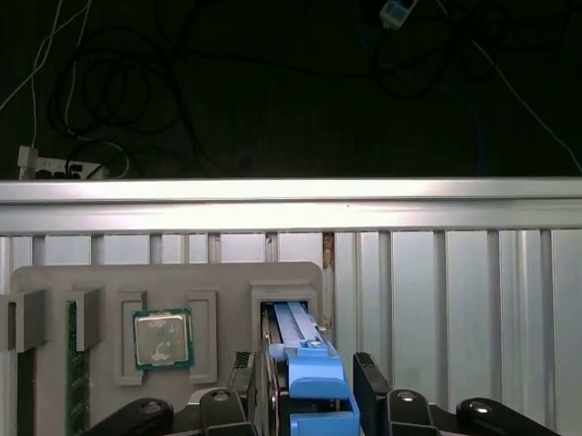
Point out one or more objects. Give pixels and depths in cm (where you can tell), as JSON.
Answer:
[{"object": "disk", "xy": [299, 335]}, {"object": "grey parts tray", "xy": [226, 282], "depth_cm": 26.1}, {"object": "memory stick", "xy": [79, 371], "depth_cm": 23.9}, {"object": "processor chip", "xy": [162, 339], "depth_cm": 24.5}]

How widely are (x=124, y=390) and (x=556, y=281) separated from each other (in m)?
0.312

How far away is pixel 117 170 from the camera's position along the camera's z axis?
108.8 centimetres

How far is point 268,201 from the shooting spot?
0.273 meters

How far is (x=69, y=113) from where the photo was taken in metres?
1.086

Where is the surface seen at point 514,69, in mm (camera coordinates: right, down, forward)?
(664, -442, 1163)

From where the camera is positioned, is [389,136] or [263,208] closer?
[263,208]

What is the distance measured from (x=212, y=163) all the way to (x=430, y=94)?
66.3 cm

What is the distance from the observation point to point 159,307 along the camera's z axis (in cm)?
25.3

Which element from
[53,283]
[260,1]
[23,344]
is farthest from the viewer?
[260,1]

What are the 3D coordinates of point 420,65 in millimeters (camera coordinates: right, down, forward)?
(377, -446, 1141)

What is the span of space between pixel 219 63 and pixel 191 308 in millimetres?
1000

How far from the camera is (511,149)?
1158 mm

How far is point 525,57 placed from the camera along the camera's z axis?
1.166 metres

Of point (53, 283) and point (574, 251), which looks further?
point (574, 251)

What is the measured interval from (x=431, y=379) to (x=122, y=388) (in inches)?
8.33

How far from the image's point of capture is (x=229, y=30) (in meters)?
1.106

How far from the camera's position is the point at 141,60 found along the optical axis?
109.6cm
